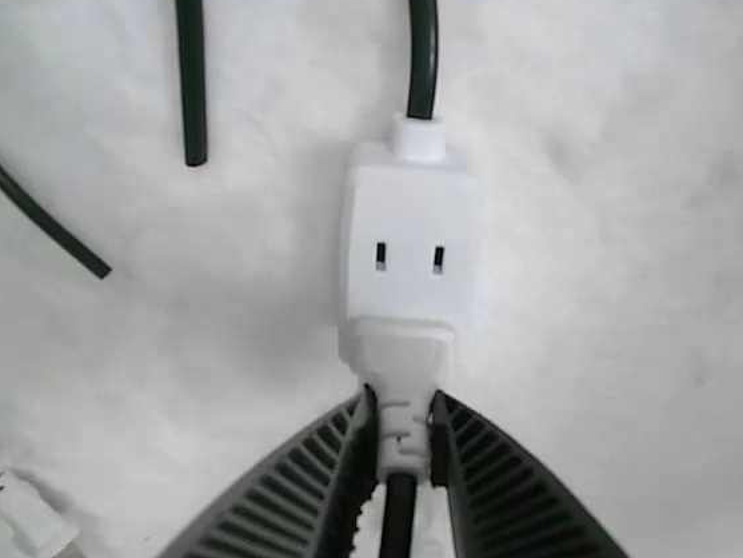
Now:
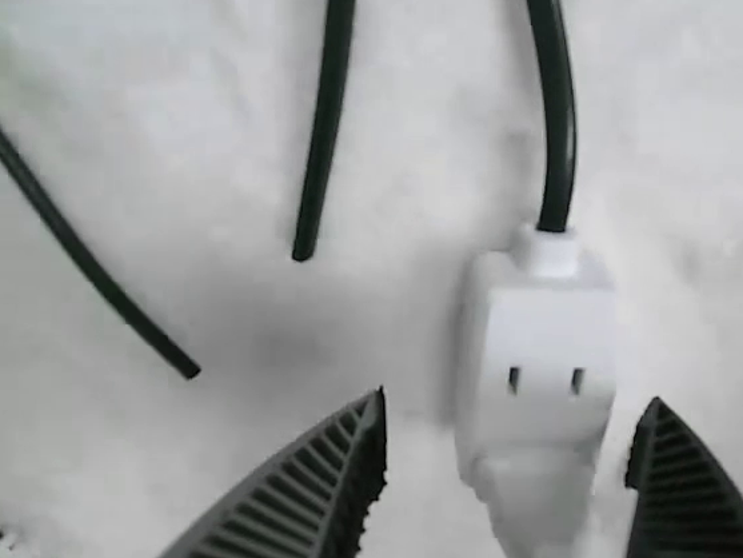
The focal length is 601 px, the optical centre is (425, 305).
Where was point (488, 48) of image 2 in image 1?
out of view
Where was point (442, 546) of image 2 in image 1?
hidden
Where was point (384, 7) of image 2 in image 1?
out of view
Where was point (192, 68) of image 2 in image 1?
out of view
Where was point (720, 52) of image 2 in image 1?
out of view
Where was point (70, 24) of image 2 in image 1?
out of view
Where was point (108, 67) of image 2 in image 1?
out of view
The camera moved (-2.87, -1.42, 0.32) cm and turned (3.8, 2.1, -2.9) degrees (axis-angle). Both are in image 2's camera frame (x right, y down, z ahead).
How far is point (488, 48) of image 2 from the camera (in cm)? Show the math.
In image 1: out of view, so can't triangulate
Estimated depth ≈ 10.3 cm
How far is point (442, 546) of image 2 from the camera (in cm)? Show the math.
In image 1: hidden, so can't triangulate
Estimated depth ≈ 16.9 cm
